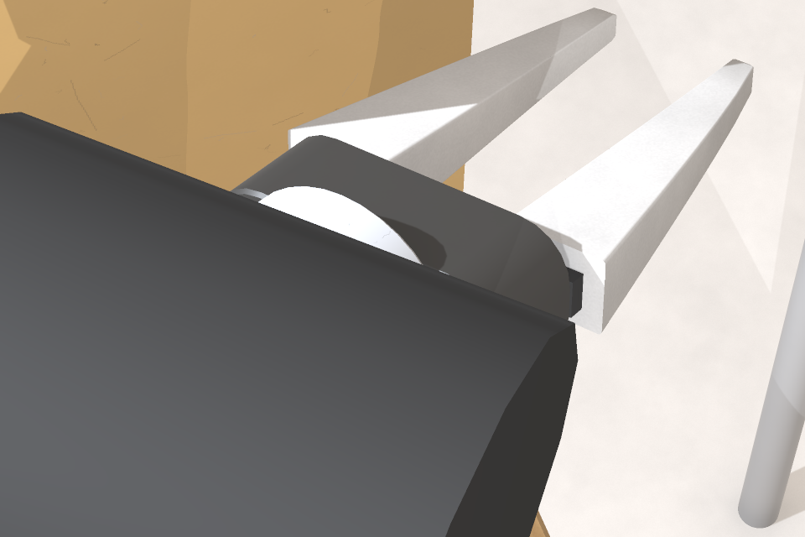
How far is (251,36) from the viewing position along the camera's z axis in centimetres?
85.4

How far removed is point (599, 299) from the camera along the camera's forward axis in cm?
74.7

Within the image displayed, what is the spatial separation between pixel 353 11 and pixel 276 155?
70 mm

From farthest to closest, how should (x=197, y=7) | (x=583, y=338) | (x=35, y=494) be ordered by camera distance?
(x=583, y=338) > (x=197, y=7) > (x=35, y=494)

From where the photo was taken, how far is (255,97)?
0.881m

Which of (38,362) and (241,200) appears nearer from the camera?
(38,362)

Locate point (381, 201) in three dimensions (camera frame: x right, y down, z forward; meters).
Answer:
(-0.006, -0.017, 0.744)

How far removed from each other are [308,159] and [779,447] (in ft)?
3.692

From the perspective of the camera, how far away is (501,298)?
0.479 meters

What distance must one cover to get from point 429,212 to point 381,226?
0.089 ft

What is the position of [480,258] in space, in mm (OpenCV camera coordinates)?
(20, -2, 725)

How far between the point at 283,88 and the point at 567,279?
0.174m

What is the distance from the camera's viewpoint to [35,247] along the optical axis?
45.6 centimetres

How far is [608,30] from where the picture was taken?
854 millimetres

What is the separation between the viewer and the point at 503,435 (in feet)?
1.475

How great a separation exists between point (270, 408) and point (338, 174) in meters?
0.317

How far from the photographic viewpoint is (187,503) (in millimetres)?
438

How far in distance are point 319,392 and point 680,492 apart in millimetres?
1534

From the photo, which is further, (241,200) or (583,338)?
(583,338)

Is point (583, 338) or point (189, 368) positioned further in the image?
point (583, 338)

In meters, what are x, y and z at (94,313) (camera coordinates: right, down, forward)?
(-0.048, 0.007, 0.449)

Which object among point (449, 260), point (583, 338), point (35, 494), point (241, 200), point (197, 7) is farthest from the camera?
point (583, 338)

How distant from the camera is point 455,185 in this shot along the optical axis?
969 mm
